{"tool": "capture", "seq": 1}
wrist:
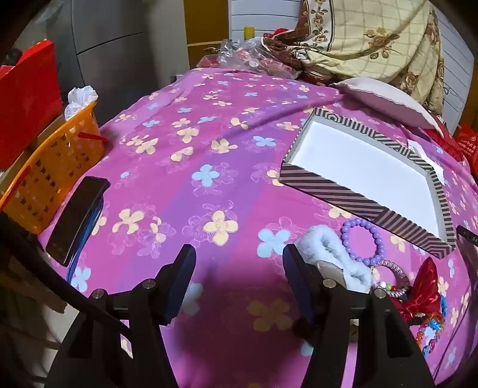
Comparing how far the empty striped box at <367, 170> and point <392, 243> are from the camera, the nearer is point <392, 243>.
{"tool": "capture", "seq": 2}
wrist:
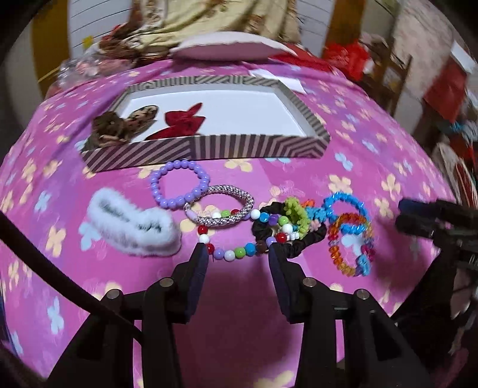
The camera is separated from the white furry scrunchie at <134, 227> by 5 in.
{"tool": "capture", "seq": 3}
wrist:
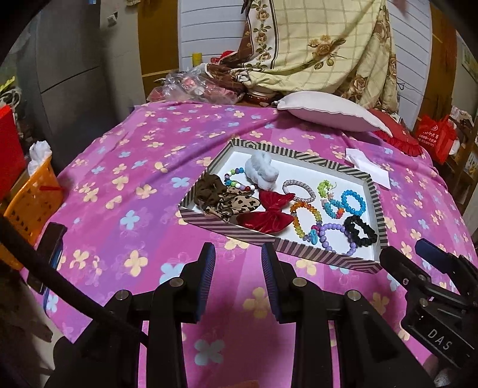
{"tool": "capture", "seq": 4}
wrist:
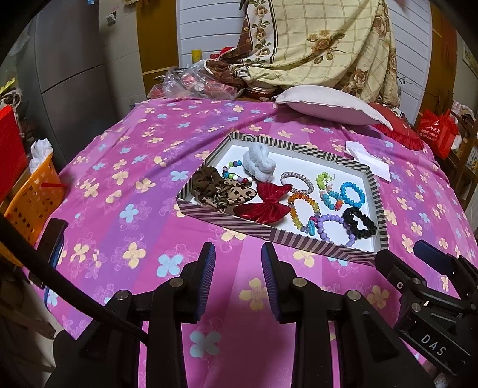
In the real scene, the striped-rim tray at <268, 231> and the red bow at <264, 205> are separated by 2 in, point to point.
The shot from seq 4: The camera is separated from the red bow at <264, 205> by 11 in.
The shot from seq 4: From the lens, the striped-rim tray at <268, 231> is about 9 in away.
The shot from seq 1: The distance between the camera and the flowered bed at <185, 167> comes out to 10 in.
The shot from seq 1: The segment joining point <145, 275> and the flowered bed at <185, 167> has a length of 7 in.
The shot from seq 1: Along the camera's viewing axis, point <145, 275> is 7 in out.
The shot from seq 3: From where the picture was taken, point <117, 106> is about 48 in away.
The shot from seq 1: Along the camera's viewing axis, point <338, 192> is 8 in out.
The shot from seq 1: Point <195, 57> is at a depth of 40 in.
